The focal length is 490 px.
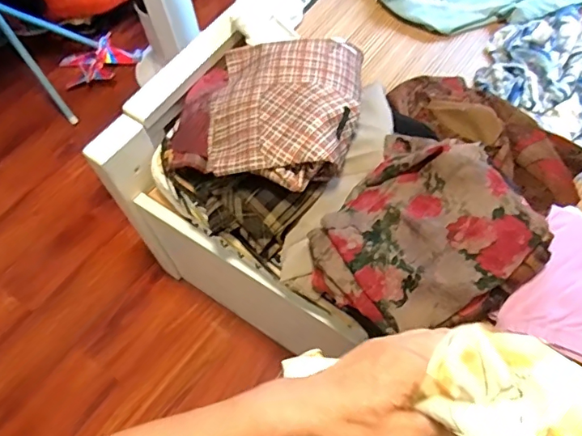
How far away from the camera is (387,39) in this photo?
1011mm

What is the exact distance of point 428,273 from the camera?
1.987 feet

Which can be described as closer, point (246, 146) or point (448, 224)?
point (448, 224)

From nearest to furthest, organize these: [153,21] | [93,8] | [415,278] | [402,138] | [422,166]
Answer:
[415,278], [422,166], [402,138], [153,21], [93,8]

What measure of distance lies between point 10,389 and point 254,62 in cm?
89.8

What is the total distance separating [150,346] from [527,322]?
2.713ft

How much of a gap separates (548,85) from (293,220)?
1.741 feet

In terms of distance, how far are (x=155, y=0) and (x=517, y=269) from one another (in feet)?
3.739

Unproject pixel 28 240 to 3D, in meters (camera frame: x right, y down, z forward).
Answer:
(-0.688, 0.062, 1.326)

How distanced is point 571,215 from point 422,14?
527mm

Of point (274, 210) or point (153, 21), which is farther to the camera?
point (153, 21)

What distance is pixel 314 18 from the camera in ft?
3.365

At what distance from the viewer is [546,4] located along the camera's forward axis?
0.975m

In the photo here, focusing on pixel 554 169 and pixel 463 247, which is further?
pixel 554 169

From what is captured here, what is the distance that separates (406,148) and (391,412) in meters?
0.515

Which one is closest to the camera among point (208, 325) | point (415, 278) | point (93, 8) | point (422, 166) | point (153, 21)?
point (415, 278)

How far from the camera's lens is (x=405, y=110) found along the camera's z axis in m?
0.869

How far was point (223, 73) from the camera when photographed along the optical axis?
2.950 feet

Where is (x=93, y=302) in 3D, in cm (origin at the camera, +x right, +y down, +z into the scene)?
(-47.7, 20.8, 121.0)

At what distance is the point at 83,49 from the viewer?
1664 mm

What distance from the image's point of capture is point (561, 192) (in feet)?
2.549

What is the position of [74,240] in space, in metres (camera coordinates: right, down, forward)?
(-0.563, 0.061, 1.312)

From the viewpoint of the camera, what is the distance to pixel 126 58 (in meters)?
1.577
